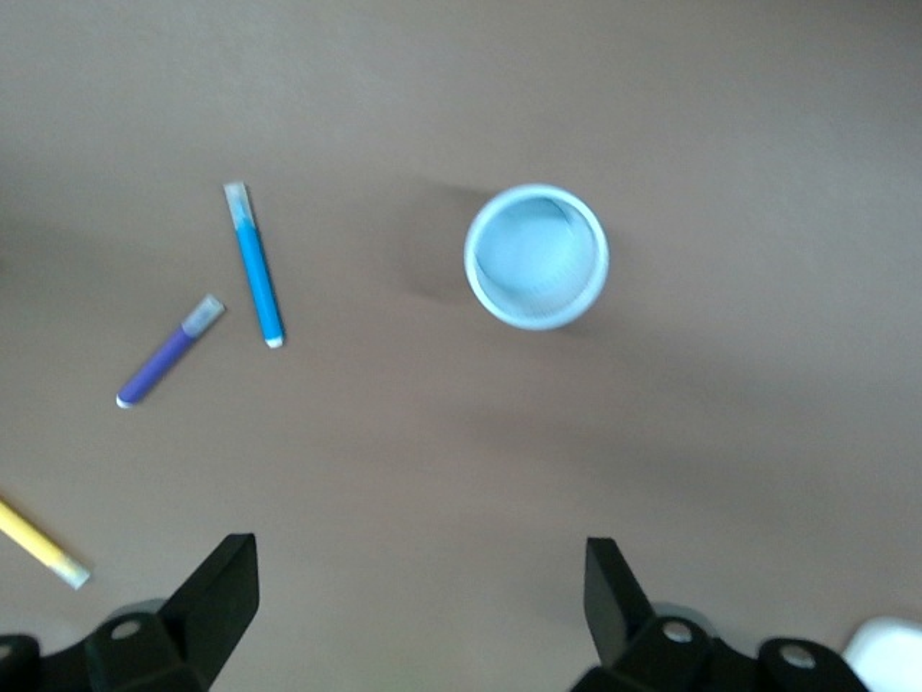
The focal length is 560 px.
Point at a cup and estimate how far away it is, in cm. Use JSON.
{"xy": [536, 248], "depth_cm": 44.8}
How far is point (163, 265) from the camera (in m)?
0.459
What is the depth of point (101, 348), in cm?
48.0
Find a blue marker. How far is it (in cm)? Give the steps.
Pixel: (235, 191)
Edge pixels: (233, 183), (276, 346)
Size in pixels = √((276 - 233)² + (346 - 183)²) = 169 px
Actual size ≈ 13.4 cm
Depth = focal length × actual size / size in pixels = 560 × 13.4 / 169 = 44.4 cm
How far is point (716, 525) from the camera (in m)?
0.524
